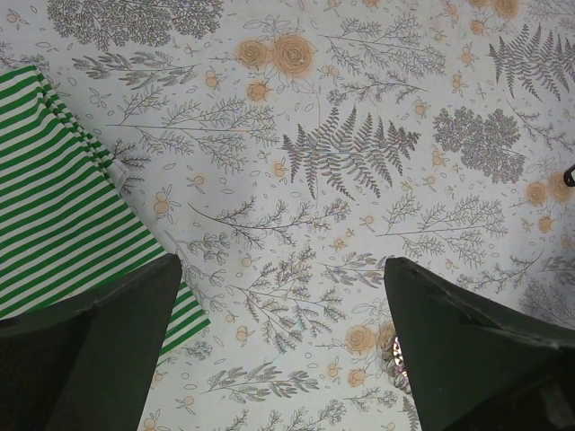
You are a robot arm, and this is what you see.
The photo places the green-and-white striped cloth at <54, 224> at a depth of 28.8 centimeters.
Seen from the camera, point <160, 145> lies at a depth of 32.2 centimeters.
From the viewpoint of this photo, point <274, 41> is 35.5 centimeters away.
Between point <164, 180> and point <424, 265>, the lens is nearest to point <164, 180>.
